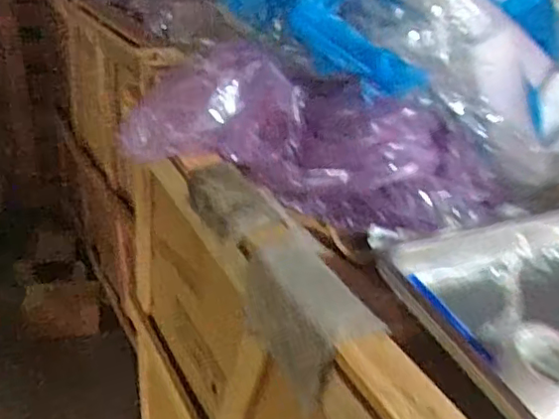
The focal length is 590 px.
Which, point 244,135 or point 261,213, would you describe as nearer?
point 261,213

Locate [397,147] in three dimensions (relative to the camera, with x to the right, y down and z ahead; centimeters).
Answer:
(18.0, -9.5, 90.2)

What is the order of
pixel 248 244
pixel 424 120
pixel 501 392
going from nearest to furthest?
pixel 501 392 < pixel 248 244 < pixel 424 120

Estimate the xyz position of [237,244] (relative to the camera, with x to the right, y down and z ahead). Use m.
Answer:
(-0.052, 0.044, 0.735)

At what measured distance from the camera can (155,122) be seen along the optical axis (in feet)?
2.798

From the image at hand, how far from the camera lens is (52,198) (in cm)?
236.4

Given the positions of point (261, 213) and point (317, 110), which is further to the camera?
point (317, 110)

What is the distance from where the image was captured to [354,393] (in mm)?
557

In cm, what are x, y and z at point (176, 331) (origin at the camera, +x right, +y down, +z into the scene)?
(-19.7, 23.2, 112.9)

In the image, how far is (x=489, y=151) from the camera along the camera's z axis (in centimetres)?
90.0

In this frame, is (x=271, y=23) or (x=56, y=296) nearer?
(x=271, y=23)

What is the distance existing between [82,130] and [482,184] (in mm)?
1295

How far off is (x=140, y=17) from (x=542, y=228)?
923mm

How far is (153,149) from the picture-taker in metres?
0.860

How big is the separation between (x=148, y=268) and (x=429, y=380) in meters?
0.790

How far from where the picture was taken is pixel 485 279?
2.286 ft

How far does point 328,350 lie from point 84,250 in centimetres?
165.3

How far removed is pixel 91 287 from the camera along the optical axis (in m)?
2.092

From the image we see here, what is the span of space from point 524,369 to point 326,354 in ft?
0.601

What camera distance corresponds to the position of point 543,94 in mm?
1086

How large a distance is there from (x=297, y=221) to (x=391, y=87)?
0.245 metres

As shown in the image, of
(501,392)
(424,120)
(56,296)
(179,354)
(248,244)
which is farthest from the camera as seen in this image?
(56,296)

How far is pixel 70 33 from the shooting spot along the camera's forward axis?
5.541 feet
